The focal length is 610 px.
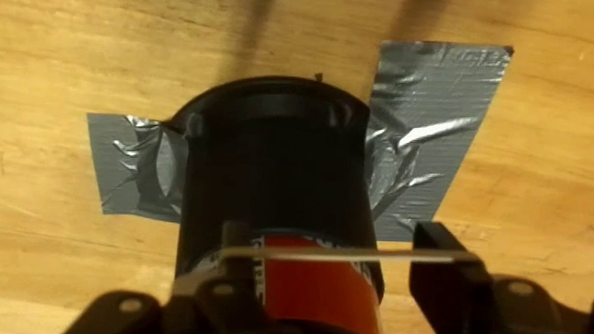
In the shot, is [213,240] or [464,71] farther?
[464,71]

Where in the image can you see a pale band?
(347, 254)

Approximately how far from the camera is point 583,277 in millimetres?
364

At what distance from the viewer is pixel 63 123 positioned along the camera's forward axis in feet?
0.853

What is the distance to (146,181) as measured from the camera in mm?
290

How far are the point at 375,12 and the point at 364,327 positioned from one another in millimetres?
111

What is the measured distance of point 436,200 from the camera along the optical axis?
1.008ft

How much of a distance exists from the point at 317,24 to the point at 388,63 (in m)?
0.034

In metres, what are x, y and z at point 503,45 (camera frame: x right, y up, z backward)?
(0.077, 0.046, -0.240)

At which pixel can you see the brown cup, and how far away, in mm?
(277, 179), 227 mm

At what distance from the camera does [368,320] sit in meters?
0.202

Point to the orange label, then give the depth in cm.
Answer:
[323,291], 19.9 cm

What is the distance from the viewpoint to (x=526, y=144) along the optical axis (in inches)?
11.06

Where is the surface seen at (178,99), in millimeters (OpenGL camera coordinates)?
(-50, 28, -253)

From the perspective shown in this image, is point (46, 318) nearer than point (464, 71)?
No

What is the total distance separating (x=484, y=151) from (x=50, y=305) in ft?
0.907

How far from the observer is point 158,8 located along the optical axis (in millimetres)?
219

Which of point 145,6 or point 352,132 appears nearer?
point 145,6

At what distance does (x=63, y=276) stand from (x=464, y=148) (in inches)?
9.33

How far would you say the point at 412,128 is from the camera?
0.885ft
